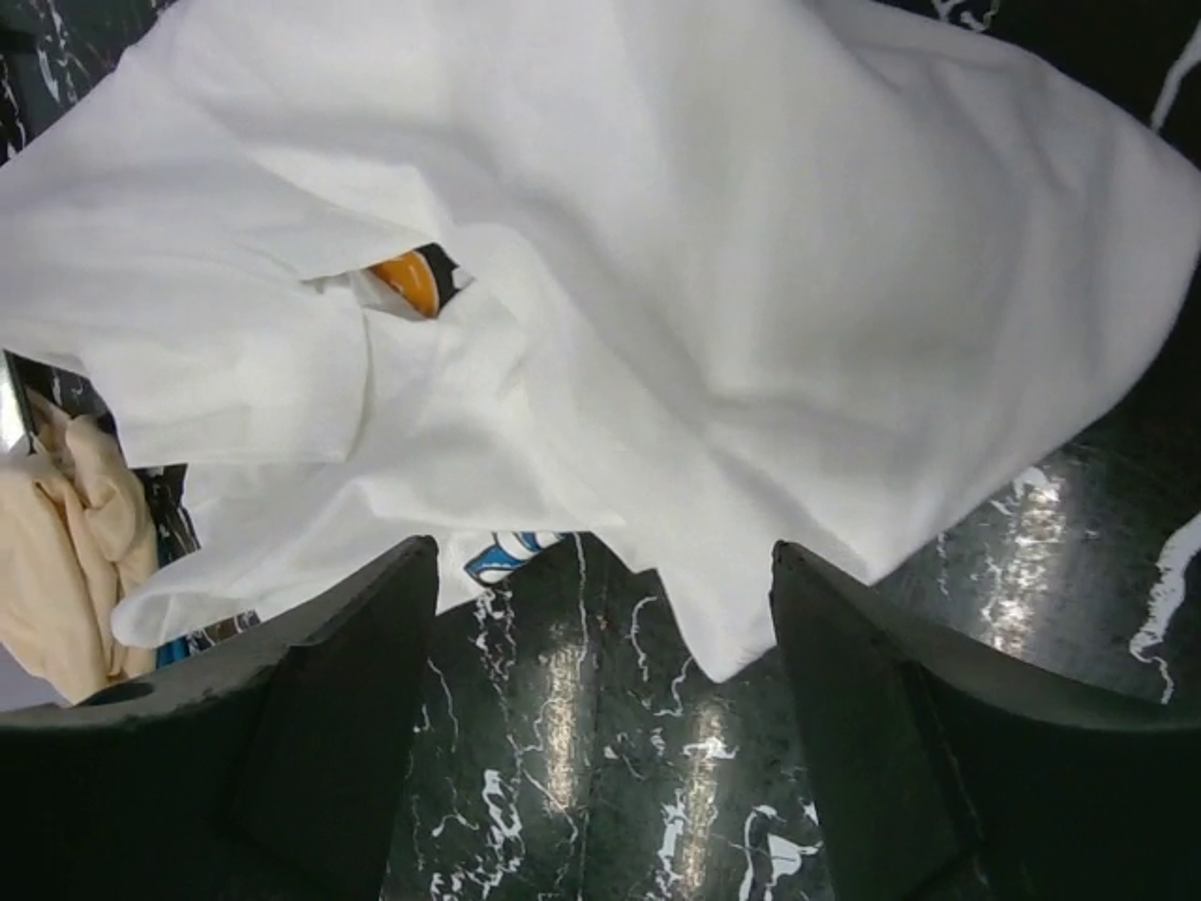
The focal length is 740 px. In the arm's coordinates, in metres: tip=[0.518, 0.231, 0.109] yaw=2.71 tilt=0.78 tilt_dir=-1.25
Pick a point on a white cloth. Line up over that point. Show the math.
White cloth: at (815, 263)
Where the gripper would land: (699, 487)
Offset right in the image: about 0.022 m
Offset up in the image: about 0.054 m
Image right, in the arm's axes = (cos(yaw), sin(yaw)) = (cos(2.71), sin(2.71)) = (-0.908, 0.418)
Image up, in the arm's axes = (-sin(yaw), cos(yaw)) = (-0.418, -0.908)
Move = offset right * image right + offset up * image up = 0.022 * (-0.908, 0.418) + 0.054 * (-0.418, -0.908) = (-0.043, -0.040) m
New position = tip + move = (0.518, 0.231) + (-0.043, -0.040) = (0.475, 0.191) m
Length of the move = sqrt((-0.043)^2 + (-0.040)^2) = 0.059 m
Already lined up (within 0.02 m)? 0.059 >= 0.02, so no
